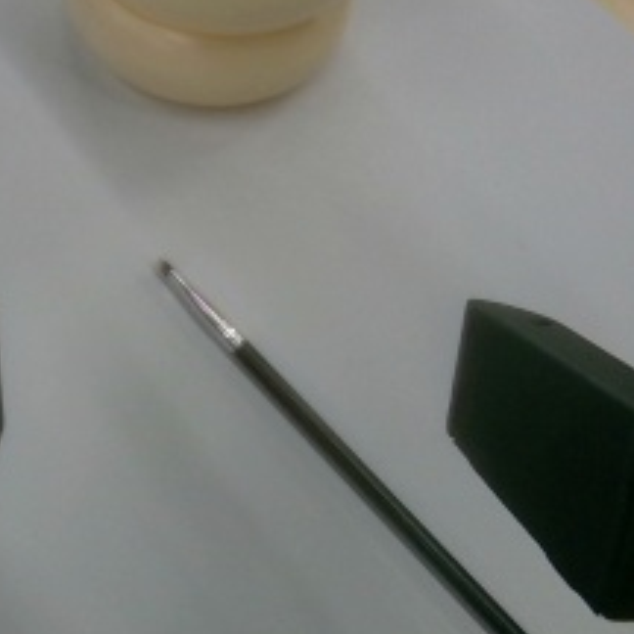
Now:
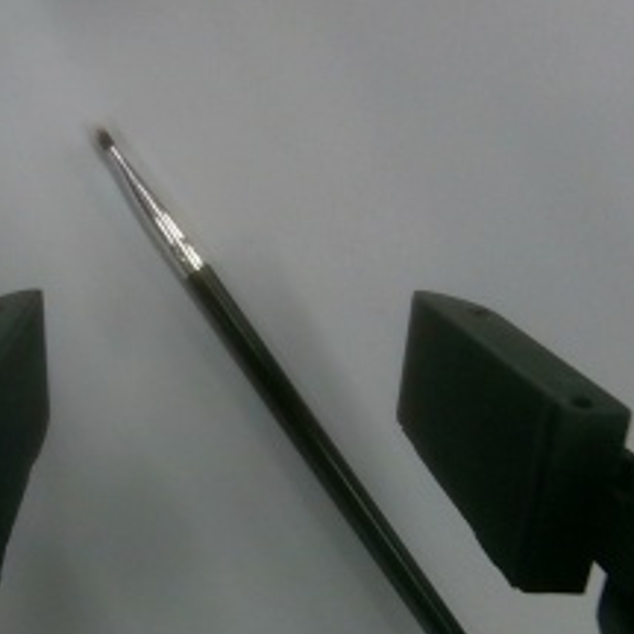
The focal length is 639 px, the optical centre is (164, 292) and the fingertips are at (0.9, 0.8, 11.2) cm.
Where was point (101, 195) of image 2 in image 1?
[160, 309]
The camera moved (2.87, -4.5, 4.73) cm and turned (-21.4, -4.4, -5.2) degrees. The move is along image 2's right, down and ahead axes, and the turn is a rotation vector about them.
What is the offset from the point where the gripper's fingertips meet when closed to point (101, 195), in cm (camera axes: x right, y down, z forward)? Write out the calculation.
Match in image 1: (160, 309)
Lens distortion: small
Without the rotation = (160, 309) rotated by (21.4, 4.4, 5.2) degrees = (221, 63)
Disparity in y = 63 − 195 = -132 px
Pixels from centre = 63 − 292 = -229 px
Depth = (focal length × move down − pixels from centre × move ahead) ÷ disparity = (639 × (-4.5) − (-229) × 4.73) ÷ (-132) = (-2875.5 − (-1083.17)) ÷ (-132) = -1792.33 ÷ (-132) = 13.6 cm
Right of the camera = (x − centre x) × depth ÷ focal length = (101 − 164) × 13.6 ÷ 639 = -1.3 cm
Down from the camera = (y − centre y) × depth ÷ focal length = (195 − 292) × 13.6 ÷ 639 = -2.1 cm
Offset = (right, down, depth) − fingertips = (-1.3, -2.1, 13.6) − (0.9, 0.8, 11.2) = (-2.2, -2.9, 2.4) cm
Would closing now pinch that exact spot? no
